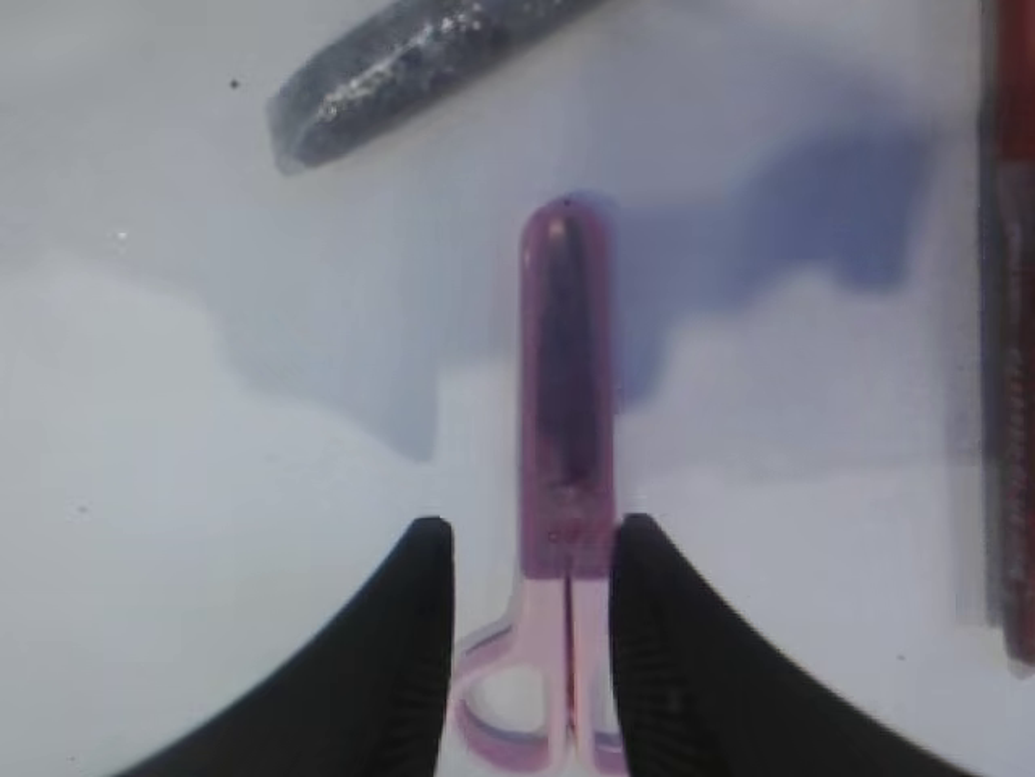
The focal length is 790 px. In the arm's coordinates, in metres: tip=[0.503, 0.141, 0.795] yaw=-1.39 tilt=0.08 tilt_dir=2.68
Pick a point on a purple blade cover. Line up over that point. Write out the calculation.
Purple blade cover: at (566, 454)
Spot straight below the gripper: (538, 472)
Error right in the image ≈ 0.005 m
Error up in the image ≈ 0.004 m
Image right, in the arm's axes = (cos(yaw), sin(yaw)) = (cos(-1.39), sin(-1.39)) = (0.180, -0.984)
Image up, in the arm's axes = (-sin(yaw), cos(yaw)) = (0.984, 0.180)
Move = error right × image right + error up × image up = 0.005 × (0.180, -0.984) + 0.004 × (0.984, 0.180) = (0.005, -0.004) m
New position = tip + move = (0.503, 0.141) + (0.005, -0.004) = (0.508, 0.137) m
Distance to move = √(0.005² + (-0.004)²) = 0.006 m
Lined up already (within 0.02 m)? 0.006 < 0.02, so yes
